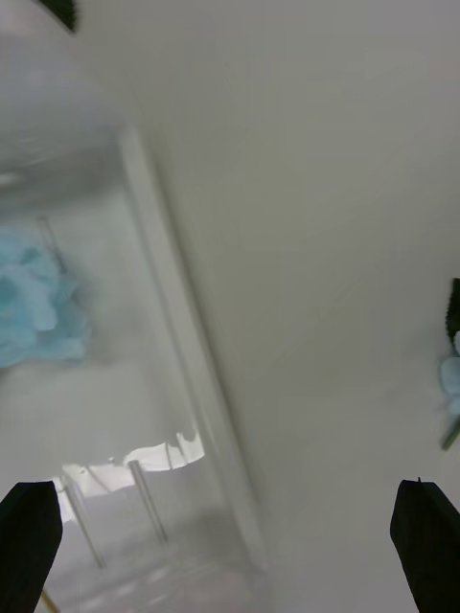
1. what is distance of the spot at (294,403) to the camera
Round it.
Seen from the camera, the spot at (294,403) lies at a depth of 30 cm.
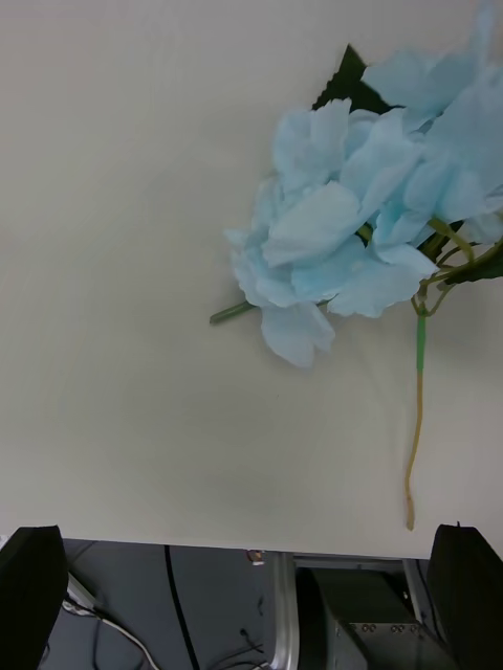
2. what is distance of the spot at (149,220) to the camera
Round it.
Seen from the camera, the spot at (149,220) lies at a depth of 22 cm.
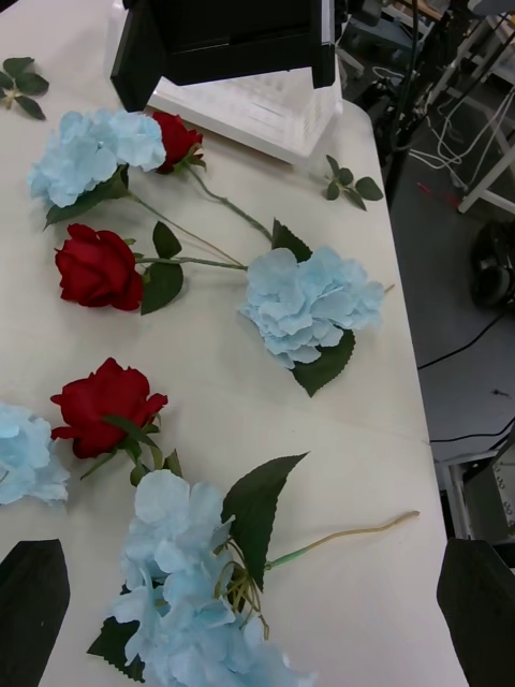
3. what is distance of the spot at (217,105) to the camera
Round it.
Seen from the camera, the spot at (217,105) lies at a depth of 77 cm.
